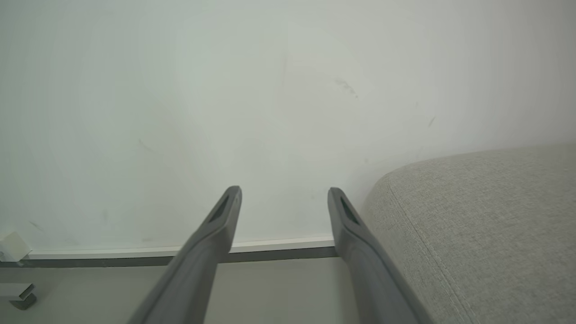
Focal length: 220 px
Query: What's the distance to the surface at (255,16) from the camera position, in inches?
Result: approximately 13.6 in
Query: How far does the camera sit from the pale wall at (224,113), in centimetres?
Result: approximately 42.3 cm
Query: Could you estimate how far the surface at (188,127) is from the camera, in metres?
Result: approximately 0.442 m
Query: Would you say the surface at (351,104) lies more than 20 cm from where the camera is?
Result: yes
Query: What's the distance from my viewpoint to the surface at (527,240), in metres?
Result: approximately 0.162 m
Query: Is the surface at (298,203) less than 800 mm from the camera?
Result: yes
